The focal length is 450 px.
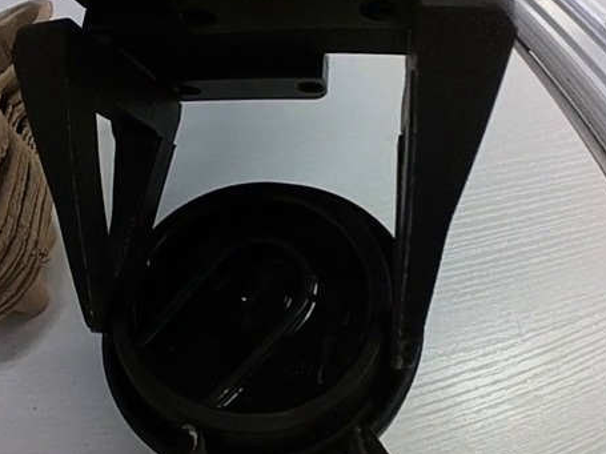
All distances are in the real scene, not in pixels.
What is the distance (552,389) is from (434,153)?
0.159 m

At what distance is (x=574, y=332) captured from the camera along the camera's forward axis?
0.192 m

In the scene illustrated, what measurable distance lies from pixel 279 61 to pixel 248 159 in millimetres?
147

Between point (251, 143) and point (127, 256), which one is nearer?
point (127, 256)

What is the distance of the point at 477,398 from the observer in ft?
0.601

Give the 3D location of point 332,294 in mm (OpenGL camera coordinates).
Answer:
(7, -16, -109)

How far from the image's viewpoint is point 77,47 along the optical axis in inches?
3.69

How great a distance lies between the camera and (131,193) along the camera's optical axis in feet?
0.429

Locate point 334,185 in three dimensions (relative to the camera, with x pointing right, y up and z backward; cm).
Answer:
(1.8, 2.3, -25.5)

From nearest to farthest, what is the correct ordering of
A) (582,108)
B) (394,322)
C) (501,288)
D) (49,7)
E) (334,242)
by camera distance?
(394,322), (334,242), (501,288), (49,7), (582,108)

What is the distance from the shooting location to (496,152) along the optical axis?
0.840 feet

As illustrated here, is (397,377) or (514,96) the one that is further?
(514,96)

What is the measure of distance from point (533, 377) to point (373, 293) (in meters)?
0.132

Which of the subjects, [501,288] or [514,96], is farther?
[514,96]

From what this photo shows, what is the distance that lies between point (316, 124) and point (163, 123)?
0.505ft

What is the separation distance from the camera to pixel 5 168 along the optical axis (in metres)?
0.178

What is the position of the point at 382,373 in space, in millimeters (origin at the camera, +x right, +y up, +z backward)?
(19, -34, -100)

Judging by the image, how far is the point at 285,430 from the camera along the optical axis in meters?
0.087

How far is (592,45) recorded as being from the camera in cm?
29.1

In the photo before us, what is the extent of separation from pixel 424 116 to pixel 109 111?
8.2cm

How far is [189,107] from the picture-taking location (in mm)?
306

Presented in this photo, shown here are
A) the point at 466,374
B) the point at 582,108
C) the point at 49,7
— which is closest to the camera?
the point at 466,374

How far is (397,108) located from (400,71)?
1.60 inches
